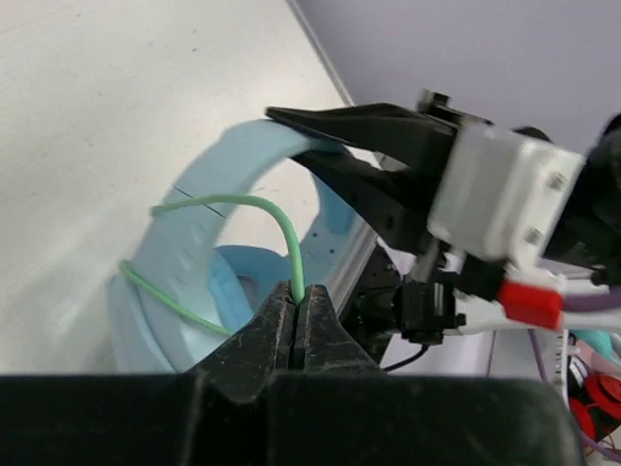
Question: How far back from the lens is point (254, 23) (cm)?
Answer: 58.7

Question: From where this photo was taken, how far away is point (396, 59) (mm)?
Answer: 704

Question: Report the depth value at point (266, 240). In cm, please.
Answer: 54.6

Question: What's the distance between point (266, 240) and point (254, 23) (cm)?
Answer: 26.7

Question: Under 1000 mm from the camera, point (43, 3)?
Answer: yes

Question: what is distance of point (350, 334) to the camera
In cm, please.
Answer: 62.7

